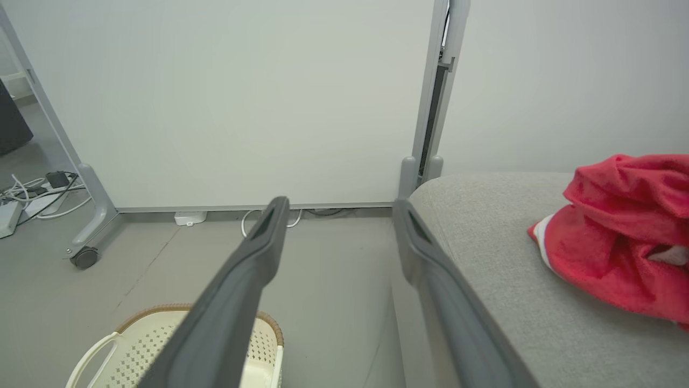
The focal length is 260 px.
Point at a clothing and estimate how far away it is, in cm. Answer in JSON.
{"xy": [619, 236], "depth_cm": 21.8}
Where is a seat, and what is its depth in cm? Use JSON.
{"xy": [484, 259], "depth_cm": 30.1}
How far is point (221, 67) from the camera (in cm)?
61.1
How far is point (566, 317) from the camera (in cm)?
22.8
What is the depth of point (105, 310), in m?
0.623
